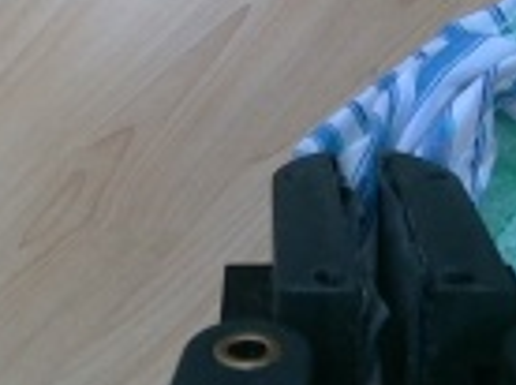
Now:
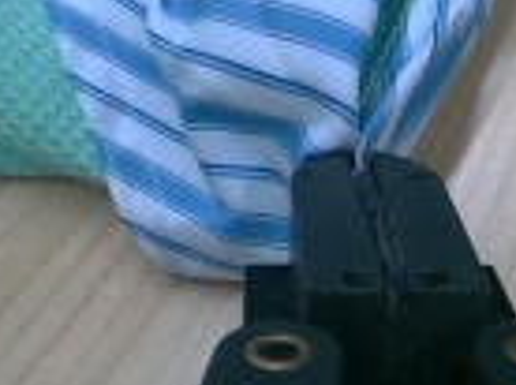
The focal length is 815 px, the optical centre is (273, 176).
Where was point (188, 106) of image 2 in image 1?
out of view
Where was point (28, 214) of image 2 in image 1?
out of view
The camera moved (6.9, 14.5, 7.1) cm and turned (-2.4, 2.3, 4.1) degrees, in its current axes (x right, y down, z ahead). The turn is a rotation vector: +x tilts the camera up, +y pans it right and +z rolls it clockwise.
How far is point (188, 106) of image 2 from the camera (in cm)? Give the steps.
In image 1: out of view, so can't triangulate
Depth ≈ 10.5 cm
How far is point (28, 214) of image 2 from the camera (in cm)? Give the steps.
In image 1: out of view, so can't triangulate
Depth ≈ 13.6 cm
